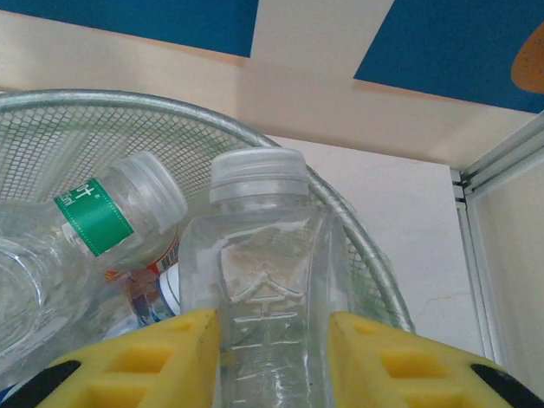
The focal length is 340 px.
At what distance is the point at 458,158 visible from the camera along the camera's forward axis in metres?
0.54

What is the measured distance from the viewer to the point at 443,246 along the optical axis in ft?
1.57

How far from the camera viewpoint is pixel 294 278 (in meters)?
0.11

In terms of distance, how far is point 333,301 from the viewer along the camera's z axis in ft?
0.35

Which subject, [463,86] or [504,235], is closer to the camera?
[463,86]

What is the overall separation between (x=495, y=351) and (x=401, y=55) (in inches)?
15.62

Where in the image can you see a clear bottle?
(267,257)

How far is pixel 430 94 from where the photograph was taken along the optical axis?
419 mm

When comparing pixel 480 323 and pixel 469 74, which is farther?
pixel 480 323

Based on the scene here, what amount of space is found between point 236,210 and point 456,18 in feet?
1.10

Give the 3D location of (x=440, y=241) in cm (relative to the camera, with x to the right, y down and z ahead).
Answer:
(23.9, 5.3, 48.3)

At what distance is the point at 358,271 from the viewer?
15.1 cm

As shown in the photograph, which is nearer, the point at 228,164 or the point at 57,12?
the point at 228,164

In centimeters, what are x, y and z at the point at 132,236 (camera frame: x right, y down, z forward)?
(-6.2, 1.4, 15.1)

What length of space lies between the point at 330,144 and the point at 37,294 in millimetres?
457

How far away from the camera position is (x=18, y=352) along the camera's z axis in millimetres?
121

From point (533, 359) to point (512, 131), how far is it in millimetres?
302

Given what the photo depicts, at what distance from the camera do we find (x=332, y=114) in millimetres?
464
